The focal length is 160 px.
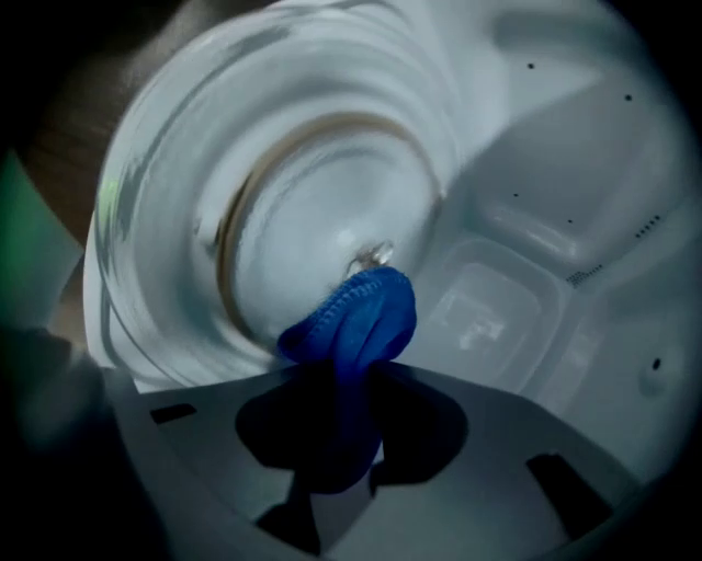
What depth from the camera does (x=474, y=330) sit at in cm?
18.7

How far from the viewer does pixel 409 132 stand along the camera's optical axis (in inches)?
2.85

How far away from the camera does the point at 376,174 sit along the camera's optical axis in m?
0.079

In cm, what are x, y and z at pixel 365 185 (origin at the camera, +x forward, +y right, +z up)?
(7.9, 0.6, 4.9)

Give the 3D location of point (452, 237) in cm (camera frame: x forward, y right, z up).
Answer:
(18.3, 12.1, 5.4)

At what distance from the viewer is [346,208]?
0.079 m

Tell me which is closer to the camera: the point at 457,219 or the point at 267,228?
the point at 267,228

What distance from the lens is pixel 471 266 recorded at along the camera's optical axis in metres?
0.204

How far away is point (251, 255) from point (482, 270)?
0.841 feet

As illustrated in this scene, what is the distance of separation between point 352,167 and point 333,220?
0.027m

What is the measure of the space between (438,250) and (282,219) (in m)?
0.169

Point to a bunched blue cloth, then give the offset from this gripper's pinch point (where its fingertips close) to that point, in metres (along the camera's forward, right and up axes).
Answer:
[358,313], offset (-0.005, 0.009, 0.032)

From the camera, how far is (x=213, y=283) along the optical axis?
0.055m

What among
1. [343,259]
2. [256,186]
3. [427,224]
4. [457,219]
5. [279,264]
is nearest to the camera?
[256,186]

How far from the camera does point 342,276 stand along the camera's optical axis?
10.2 cm

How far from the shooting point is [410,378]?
7.2cm

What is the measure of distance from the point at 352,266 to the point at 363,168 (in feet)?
0.185
